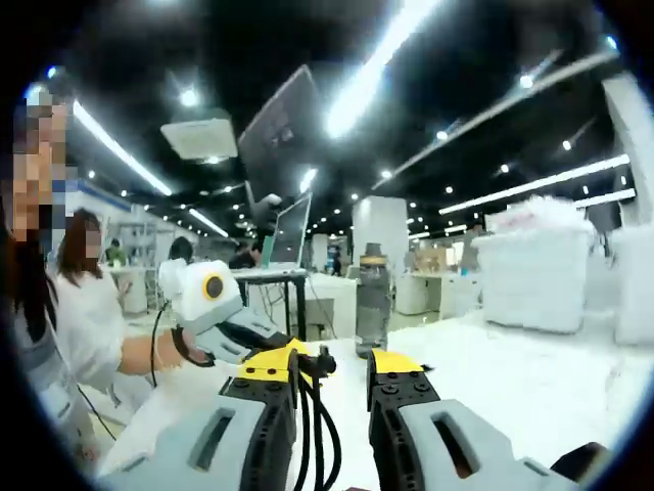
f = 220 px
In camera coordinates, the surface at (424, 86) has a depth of 77.8 inches.
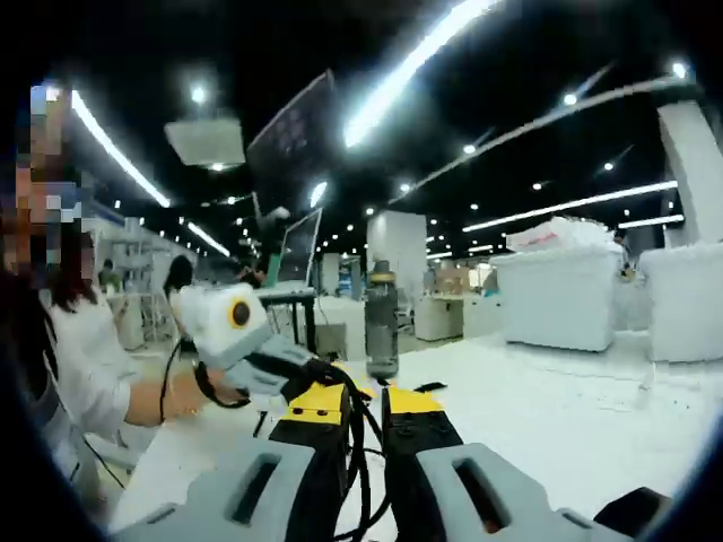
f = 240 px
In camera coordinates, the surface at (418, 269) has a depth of 209.7 inches.
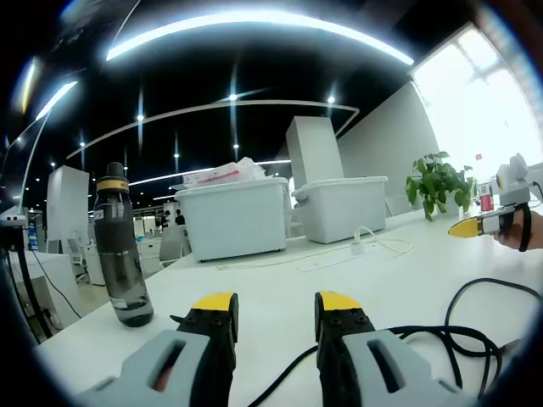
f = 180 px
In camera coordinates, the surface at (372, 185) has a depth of 27.2 inches.
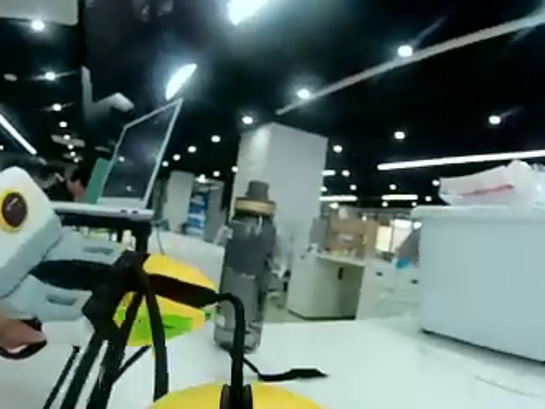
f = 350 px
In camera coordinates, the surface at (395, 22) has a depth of 111.3 inches.
